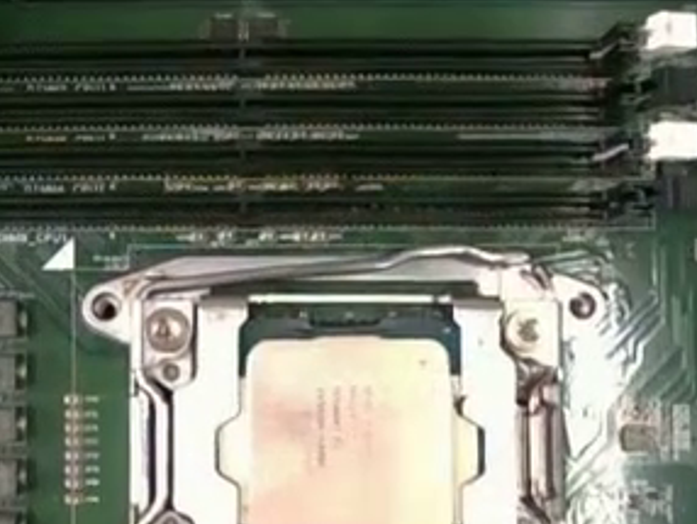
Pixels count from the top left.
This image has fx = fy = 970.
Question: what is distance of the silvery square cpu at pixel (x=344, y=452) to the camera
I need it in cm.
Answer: 18.1cm.

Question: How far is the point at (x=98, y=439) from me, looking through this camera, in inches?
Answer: 7.2in.

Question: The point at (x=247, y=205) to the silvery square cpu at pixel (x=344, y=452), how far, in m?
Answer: 0.051m.

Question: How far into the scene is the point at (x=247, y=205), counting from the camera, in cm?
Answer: 19.0cm.

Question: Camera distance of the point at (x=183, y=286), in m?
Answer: 0.186m.

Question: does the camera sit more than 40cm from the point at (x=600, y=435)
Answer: No.

